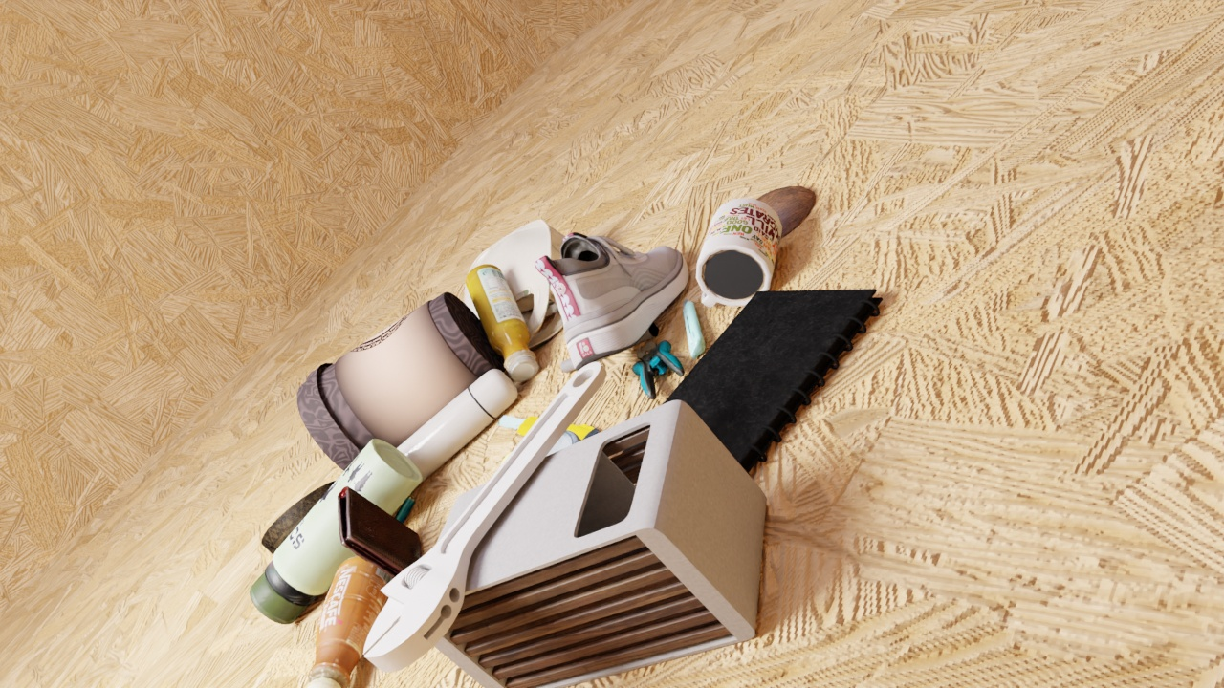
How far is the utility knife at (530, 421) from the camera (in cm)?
95.9
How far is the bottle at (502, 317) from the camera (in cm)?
115.4
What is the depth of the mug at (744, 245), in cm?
90.7
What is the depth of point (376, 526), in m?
0.903
